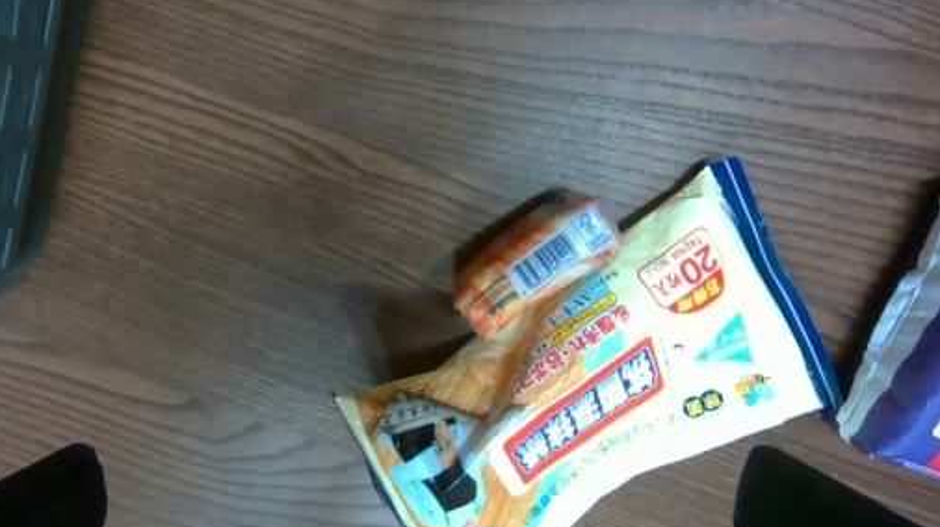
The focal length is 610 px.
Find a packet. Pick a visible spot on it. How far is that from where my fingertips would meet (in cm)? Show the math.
Where the fingertips would meet: at (404, 480), depth ≈ 9.5 cm
Packet: at (652, 359), depth ≈ 28.2 cm
Ahead = object depth − fingertip depth = 28.2 − 9.5 = 18.7 cm
Right of the fingertips ≈ 11.5 cm
Down from the fingertips ≈ 0.9 cm
Straight-line distance = √(ahead² + right² + down²) = √(18.7² + 11.5² + 0.9²) = 22.0 cm
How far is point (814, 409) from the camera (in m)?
0.301
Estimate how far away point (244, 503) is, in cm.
34.4
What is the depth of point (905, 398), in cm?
26.3
